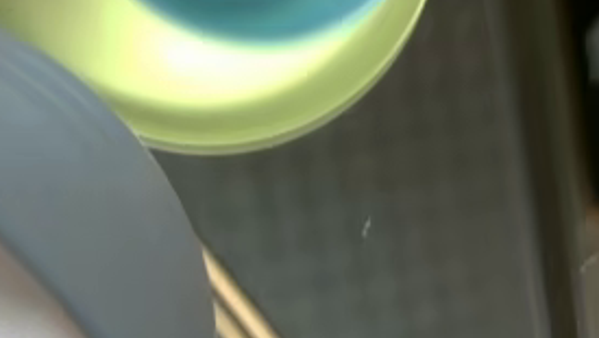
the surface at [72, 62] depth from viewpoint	25.5 centimetres
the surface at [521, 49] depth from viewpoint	32.0 centimetres
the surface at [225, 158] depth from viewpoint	28.0 centimetres
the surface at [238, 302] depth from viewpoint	28.5 centimetres
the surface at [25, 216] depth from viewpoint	6.5 centimetres
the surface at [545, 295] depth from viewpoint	33.6 centimetres
